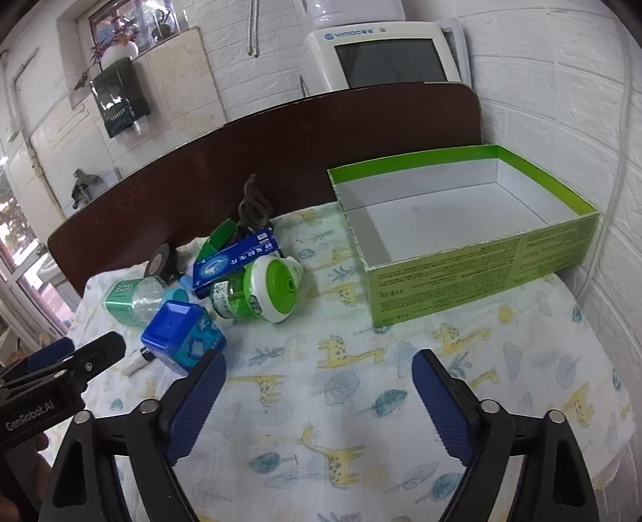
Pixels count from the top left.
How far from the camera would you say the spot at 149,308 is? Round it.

Approximately 26 centimeters.

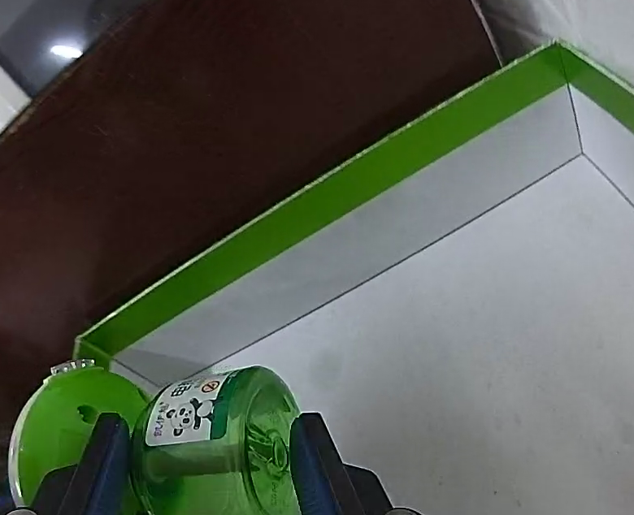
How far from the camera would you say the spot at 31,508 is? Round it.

Approximately 7 centimeters.

